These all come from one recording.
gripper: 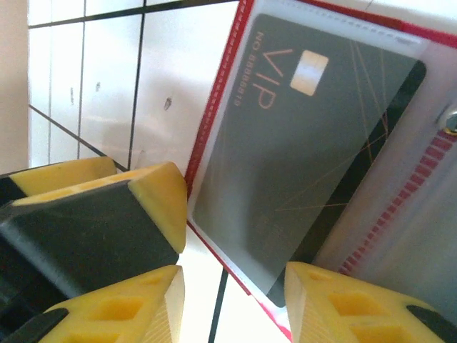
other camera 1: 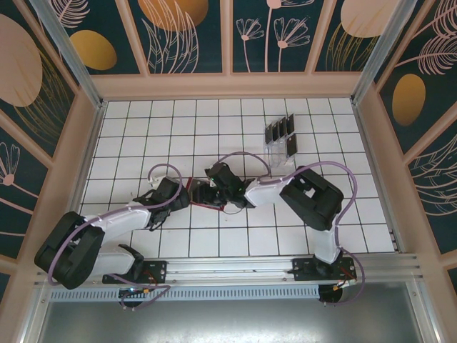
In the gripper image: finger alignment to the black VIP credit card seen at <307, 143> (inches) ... right: 0.9, up: 1.6
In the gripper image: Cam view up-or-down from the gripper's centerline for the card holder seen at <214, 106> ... up
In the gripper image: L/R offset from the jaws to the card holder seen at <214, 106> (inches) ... left: 0.3
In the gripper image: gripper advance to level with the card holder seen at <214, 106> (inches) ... 1.9
